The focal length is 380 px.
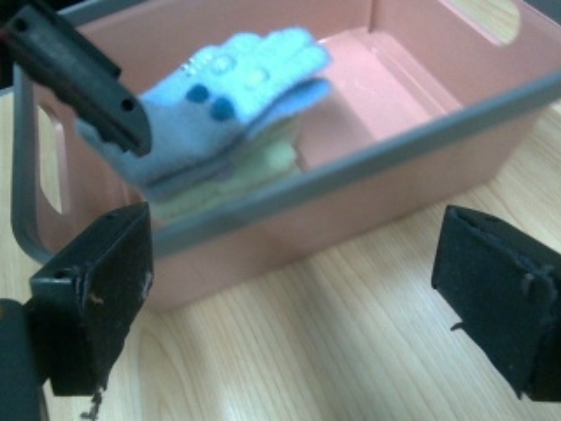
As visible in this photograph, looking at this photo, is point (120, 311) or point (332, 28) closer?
point (120, 311)

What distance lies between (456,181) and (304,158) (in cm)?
9.4

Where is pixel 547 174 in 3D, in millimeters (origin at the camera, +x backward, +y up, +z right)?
(-237, 21, 159)

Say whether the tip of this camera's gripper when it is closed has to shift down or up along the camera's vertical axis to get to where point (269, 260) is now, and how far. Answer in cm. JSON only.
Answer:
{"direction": "down", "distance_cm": 2.1}

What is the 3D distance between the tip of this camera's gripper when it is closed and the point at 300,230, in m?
0.077

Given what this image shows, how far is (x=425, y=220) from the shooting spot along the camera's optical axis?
0.754 feet

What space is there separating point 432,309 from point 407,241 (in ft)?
0.132

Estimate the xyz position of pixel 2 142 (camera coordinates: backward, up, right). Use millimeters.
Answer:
(-306, 57, -236)

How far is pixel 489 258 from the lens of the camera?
77 mm

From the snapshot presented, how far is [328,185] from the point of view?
15.2 centimetres

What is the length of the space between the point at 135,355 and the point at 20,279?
0.330 feet

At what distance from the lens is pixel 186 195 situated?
0.689 feet

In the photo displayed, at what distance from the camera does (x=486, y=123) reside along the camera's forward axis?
6.32 inches

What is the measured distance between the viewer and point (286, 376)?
7.59 inches

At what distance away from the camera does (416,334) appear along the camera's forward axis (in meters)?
0.197

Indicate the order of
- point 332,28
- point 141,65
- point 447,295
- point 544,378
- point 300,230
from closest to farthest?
point 544,378 < point 447,295 < point 300,230 < point 141,65 < point 332,28

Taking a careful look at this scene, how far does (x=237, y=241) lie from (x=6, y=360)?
12.5 cm

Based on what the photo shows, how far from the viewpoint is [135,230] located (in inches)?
3.14

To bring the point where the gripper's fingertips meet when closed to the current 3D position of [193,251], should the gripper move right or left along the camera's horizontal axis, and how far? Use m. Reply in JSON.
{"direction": "left", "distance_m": 0.039}

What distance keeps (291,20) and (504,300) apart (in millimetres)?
280

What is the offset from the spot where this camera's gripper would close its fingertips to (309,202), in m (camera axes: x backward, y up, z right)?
(-0.055, 0.010, 0.011)

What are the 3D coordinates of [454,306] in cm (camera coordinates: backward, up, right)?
(-8.9, -2.2, 3.9)

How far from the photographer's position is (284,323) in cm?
20.6

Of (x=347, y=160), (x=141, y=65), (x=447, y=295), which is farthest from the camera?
(x=141, y=65)

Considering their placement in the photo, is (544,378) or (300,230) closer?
(544,378)

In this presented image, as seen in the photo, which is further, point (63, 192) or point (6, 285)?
point (6, 285)
